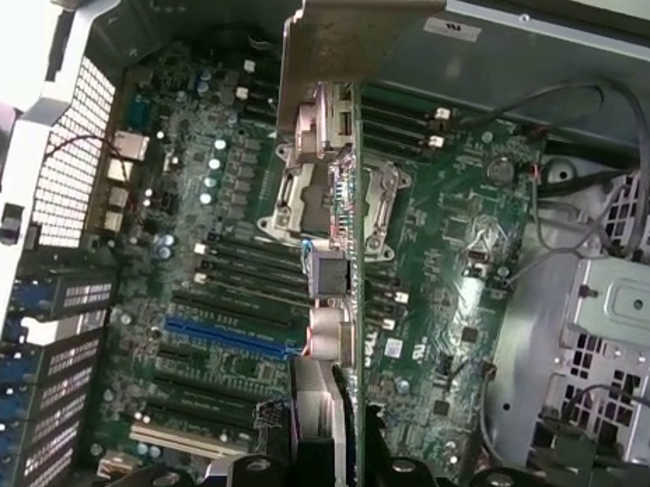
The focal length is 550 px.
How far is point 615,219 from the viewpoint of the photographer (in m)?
0.423

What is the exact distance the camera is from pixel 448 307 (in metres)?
0.415

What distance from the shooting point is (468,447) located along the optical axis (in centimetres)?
41.2

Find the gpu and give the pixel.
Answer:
(332, 288)

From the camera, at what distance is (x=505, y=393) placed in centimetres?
42.9

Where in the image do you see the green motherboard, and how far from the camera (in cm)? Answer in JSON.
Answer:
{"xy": [458, 246], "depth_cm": 41.7}

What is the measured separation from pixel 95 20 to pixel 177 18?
3.85 inches

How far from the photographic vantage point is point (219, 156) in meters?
0.407

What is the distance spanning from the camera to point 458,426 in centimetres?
41.2

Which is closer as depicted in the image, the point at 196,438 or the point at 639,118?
the point at 639,118

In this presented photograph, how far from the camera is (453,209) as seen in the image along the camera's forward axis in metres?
0.418

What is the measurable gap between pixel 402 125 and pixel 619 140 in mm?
158

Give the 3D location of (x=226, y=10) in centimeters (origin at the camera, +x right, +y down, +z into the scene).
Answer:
(-6.2, -14.5, 34.4)

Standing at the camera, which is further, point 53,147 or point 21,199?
point 53,147

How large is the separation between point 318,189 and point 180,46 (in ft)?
0.486

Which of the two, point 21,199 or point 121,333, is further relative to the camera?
point 121,333

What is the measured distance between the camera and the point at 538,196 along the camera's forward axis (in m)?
0.430

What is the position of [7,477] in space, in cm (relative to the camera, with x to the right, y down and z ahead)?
(-17.4, 12.9, 28.5)
